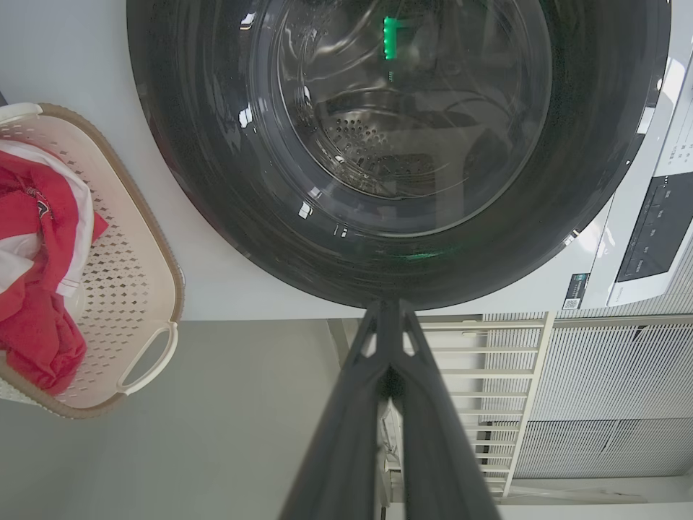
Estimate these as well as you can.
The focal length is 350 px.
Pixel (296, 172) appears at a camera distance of 0.46 m.
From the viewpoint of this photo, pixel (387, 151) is 0.44 m away.
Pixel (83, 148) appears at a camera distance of 0.43 m.
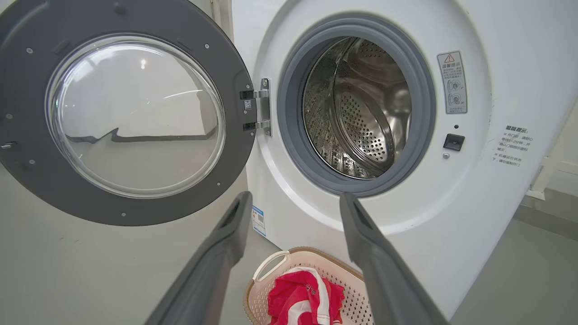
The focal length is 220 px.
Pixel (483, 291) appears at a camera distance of 0.63 m.
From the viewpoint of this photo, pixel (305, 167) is 0.56 m away.
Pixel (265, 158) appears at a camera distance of 0.63 m.
